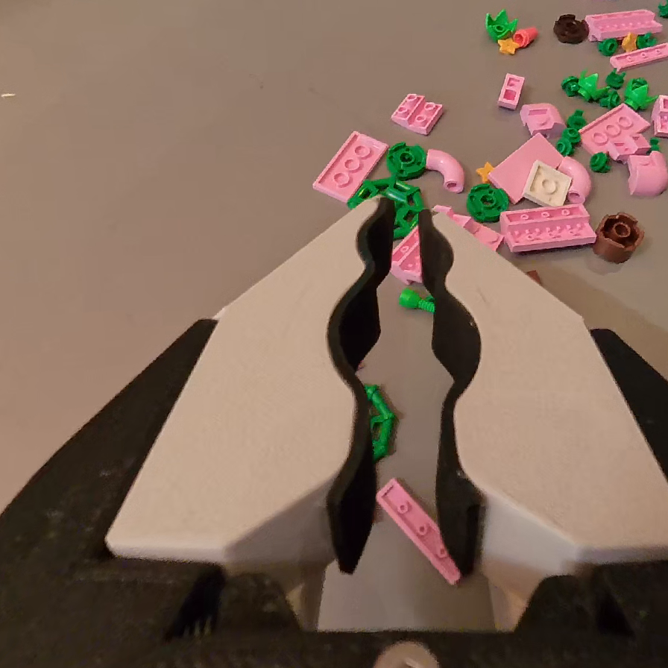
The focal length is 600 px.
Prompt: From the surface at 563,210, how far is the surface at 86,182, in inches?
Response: 7 in.

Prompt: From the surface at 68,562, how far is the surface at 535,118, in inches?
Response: 9 in.

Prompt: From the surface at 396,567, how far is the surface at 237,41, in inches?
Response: 9 in.

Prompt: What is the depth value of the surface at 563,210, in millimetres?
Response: 210 mm.

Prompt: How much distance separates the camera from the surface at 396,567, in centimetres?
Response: 17 cm.

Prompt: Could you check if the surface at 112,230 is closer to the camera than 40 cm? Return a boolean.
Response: True

